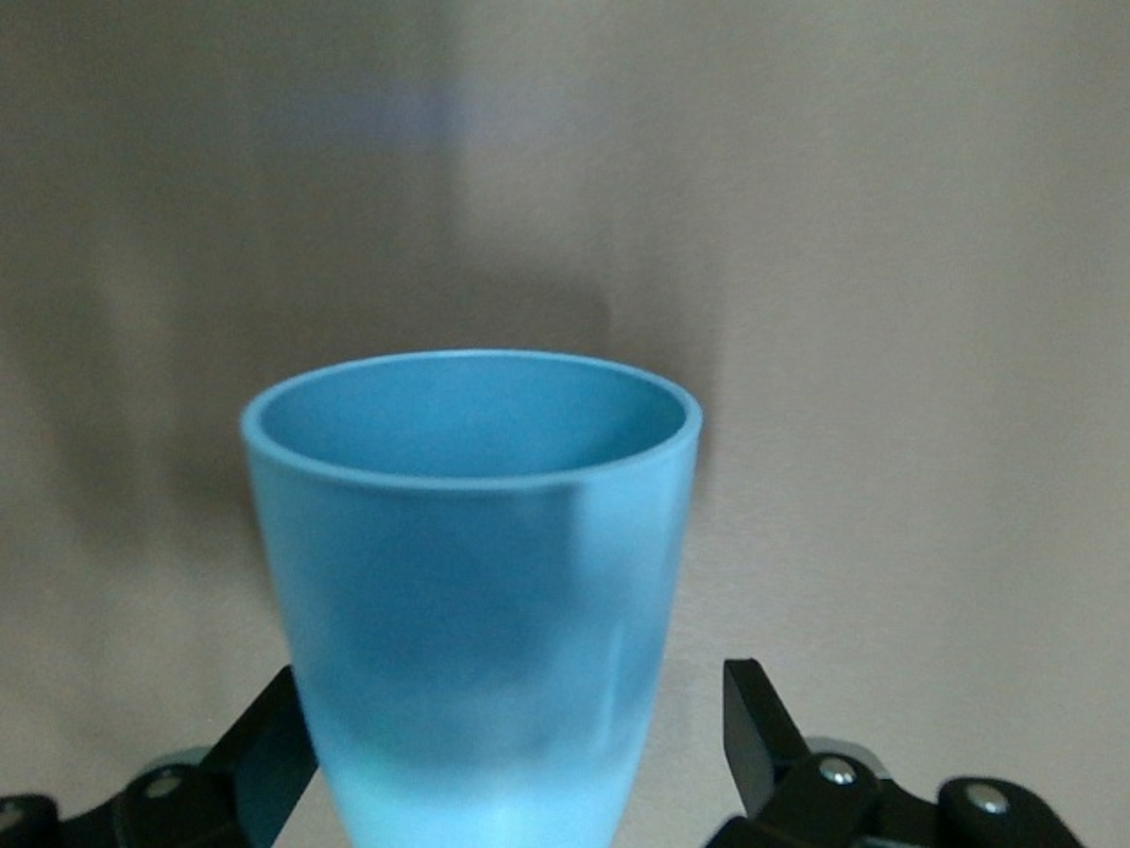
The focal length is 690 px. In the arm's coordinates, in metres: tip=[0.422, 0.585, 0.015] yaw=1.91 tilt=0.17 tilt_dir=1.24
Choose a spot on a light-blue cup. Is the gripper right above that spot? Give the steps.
Light-blue cup: at (472, 511)
Going straight down, the gripper lands at: (524, 675)
Error right in the picture ≈ -0.009 m
Error up in the picture ≈ 0.061 m
Picture right, in the arm's axes = (cos(yaw), sin(yaw)) = (cos(1.91), sin(1.91)) = (-0.333, 0.943)
Picture up, in the arm's axes = (-sin(yaw), cos(yaw)) = (-0.943, -0.333)
Move = error right × picture right + error up × picture up = -0.009 × (-0.333, 0.943) + 0.061 × (-0.943, -0.333) = (-0.055, -0.029) m
Goal = tip + move = (0.422, 0.585) + (-0.055, -0.029) = (0.367, 0.556) m
Length of the move = √((-0.055)² + (-0.029)²) = 0.062 m
Lined up (within 0.02 m)? 0.062 ≥ 0.02, so no
